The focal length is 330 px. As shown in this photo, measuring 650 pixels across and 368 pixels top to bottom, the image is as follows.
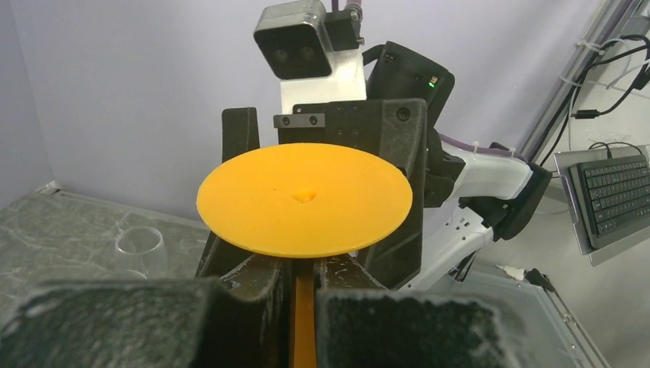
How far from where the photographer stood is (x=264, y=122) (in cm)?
67.2

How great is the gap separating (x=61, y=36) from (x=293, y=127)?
0.670m

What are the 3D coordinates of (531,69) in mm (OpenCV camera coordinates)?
(369, -208, 583)

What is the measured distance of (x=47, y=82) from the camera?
2.184 feet

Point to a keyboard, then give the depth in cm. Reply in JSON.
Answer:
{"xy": [613, 199], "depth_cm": 58.8}

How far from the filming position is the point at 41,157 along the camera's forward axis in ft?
2.426

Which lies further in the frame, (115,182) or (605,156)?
(115,182)

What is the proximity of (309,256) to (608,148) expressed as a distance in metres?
0.777

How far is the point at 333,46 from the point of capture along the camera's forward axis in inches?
7.97

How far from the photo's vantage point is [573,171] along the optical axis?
1.807 ft

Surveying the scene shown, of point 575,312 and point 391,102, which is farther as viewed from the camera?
point 575,312

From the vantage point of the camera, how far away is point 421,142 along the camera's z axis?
177mm

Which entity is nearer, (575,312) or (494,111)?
(494,111)

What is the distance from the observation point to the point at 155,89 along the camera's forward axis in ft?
2.151

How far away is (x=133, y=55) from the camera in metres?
0.625

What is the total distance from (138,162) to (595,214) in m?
0.902

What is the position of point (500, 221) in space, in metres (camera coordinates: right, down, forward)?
(0.258, 0.052, 0.480)

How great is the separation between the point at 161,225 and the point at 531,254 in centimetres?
92.8
